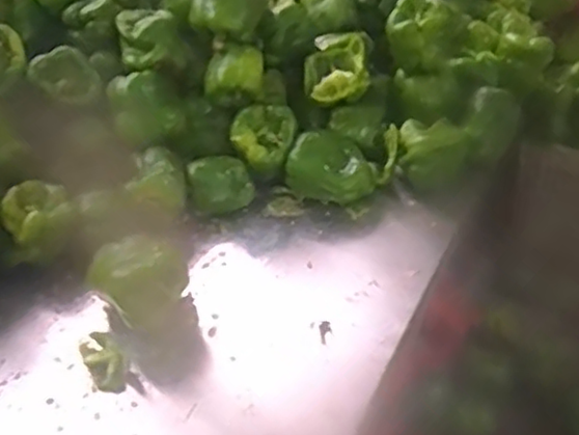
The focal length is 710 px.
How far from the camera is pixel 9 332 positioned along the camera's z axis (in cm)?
77.5

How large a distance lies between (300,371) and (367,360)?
0.223 feet

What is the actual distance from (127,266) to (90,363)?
10.4cm

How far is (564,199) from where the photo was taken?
1086mm

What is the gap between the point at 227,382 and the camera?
0.70m

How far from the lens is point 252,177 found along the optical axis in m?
0.91

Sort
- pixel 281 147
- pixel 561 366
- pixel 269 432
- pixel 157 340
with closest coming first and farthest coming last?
pixel 269 432
pixel 157 340
pixel 281 147
pixel 561 366

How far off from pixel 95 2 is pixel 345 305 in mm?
507

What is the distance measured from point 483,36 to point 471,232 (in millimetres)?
319

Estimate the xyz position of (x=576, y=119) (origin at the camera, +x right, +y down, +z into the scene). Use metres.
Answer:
(0.469, -0.159, 1.122)

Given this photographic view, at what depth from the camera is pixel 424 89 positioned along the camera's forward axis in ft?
3.11

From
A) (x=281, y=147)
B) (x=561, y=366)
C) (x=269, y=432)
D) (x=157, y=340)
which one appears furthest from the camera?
(x=561, y=366)

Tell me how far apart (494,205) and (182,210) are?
1.758 ft

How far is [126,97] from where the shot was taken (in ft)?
2.89

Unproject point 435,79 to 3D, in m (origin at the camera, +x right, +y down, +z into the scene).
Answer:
(0.198, -0.187, 0.942)

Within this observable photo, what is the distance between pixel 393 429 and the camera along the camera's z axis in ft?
3.38

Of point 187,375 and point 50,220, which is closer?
point 187,375

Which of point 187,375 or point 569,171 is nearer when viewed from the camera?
point 187,375

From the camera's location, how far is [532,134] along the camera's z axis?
3.638 feet

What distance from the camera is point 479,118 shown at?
3.030 feet

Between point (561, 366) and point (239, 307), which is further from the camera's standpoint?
point (561, 366)

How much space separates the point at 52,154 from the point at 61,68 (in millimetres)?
104

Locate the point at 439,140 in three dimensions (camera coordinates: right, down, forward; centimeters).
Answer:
(18.7, -9.6, 86.8)
